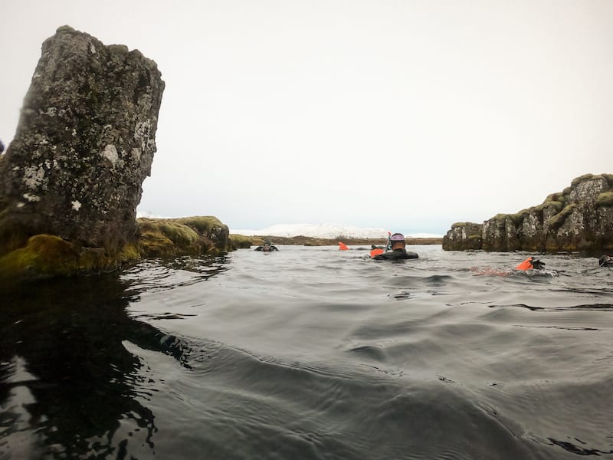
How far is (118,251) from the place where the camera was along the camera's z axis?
33.1 feet

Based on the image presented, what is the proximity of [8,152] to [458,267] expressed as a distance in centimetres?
1835

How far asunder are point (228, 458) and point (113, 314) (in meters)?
4.34

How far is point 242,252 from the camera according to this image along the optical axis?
3144 cm

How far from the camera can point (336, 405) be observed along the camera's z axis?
2.48m

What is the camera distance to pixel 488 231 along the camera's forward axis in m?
40.2

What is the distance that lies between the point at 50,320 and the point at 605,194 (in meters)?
42.6

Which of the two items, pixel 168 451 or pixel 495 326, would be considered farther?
pixel 495 326

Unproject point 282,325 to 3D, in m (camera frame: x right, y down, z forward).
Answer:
(-0.43, 1.69, 4.93)

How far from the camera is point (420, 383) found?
9.18 feet

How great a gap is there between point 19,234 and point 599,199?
42439 mm

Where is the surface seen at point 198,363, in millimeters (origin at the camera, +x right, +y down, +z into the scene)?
(-1276, 1585, 3295)

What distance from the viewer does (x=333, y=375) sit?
3012mm

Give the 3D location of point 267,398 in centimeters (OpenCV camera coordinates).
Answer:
(-36, 155, 255)

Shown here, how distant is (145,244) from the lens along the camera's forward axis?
1745 cm

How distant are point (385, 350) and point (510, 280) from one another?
9.01 m

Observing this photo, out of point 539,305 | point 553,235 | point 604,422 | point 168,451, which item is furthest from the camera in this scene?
point 553,235

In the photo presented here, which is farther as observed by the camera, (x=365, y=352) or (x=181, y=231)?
(x=181, y=231)

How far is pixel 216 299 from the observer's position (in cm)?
683

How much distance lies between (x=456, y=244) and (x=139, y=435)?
5161cm

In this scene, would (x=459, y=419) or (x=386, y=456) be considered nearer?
(x=386, y=456)

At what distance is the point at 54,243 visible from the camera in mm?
7785

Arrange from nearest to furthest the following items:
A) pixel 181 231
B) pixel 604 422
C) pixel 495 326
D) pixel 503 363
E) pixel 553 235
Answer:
1. pixel 604 422
2. pixel 503 363
3. pixel 495 326
4. pixel 181 231
5. pixel 553 235
